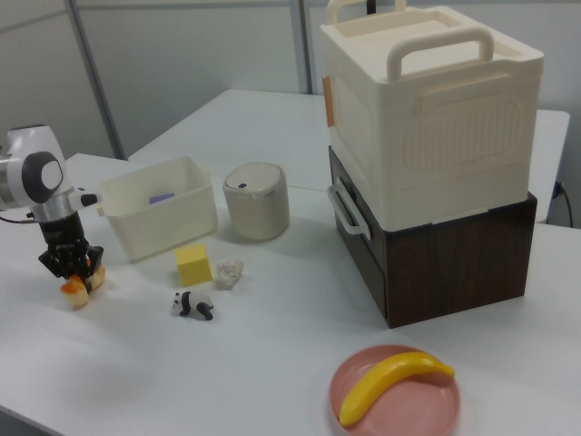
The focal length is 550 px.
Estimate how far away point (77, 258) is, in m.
1.12
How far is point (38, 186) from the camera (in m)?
0.95
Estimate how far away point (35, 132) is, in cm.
100.2
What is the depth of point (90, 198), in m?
1.10
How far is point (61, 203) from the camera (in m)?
1.06
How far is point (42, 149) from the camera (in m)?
1.00
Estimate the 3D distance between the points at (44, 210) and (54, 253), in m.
0.12
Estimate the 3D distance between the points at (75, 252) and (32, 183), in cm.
21.6
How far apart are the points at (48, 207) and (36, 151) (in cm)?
11.9
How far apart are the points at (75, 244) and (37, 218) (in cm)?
9.0
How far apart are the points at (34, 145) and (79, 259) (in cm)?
25.4
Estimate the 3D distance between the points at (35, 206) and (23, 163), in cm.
13.5
